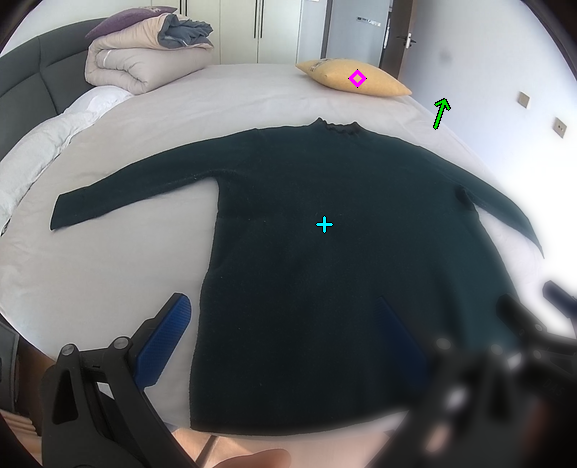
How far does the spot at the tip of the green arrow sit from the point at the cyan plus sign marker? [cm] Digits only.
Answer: 210.8
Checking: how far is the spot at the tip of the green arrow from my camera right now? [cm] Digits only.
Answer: 136.2
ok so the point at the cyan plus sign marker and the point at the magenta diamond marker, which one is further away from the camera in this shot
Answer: point at the magenta diamond marker
